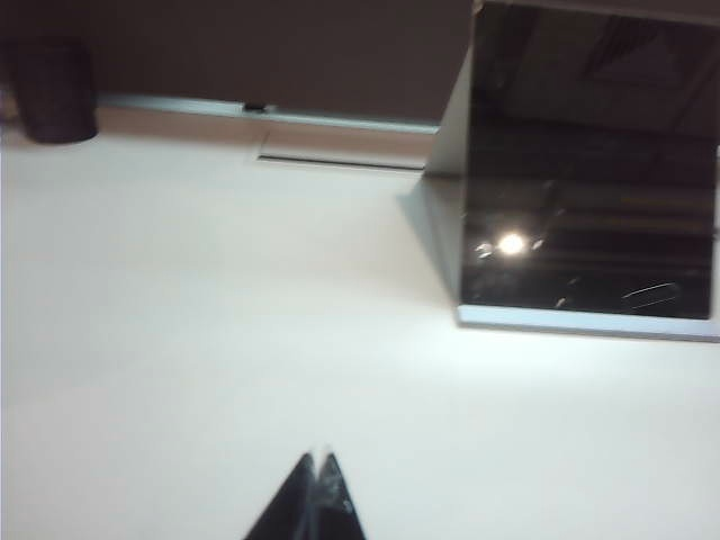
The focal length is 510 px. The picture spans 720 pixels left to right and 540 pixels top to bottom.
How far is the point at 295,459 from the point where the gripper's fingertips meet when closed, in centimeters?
4.7

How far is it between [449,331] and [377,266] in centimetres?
8.9

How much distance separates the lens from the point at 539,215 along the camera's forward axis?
377mm

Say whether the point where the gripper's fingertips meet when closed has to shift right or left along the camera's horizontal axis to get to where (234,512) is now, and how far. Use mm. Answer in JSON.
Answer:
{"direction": "left", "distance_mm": 43}

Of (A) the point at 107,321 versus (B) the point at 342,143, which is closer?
(A) the point at 107,321

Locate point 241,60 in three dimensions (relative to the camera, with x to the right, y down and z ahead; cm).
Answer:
(-15.4, -25.8, 62.2)

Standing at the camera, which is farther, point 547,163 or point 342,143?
point 342,143

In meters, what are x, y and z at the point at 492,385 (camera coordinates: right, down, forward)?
(0.076, 0.069, 0.313)

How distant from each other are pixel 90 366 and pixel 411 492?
0.197m

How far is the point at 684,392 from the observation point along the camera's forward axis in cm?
31.6

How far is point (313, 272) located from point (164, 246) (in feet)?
0.398

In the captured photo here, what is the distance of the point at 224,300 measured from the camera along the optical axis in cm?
35.8

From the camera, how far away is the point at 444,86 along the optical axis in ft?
2.096

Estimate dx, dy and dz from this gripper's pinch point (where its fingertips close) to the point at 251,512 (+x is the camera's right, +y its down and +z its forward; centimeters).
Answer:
(-3.5, 2.6, 1.8)

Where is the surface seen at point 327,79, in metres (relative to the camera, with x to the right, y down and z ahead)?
(-0.050, -0.240, 0.635)

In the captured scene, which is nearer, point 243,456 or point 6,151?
point 243,456

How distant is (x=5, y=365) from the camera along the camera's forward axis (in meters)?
0.293

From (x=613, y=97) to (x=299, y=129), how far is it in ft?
1.242

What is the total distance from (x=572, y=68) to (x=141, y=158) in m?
0.419

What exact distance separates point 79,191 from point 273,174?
179mm

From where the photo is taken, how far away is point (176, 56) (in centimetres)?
62.1

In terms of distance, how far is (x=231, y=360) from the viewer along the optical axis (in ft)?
1.022

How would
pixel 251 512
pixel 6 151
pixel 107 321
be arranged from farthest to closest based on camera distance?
1. pixel 6 151
2. pixel 107 321
3. pixel 251 512

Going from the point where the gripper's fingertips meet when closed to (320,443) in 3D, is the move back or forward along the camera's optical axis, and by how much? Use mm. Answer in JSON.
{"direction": "forward", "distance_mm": 50}

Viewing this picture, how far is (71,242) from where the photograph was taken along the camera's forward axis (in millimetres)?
399

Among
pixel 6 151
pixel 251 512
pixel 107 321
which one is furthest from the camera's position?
pixel 6 151

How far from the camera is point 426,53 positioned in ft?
2.015
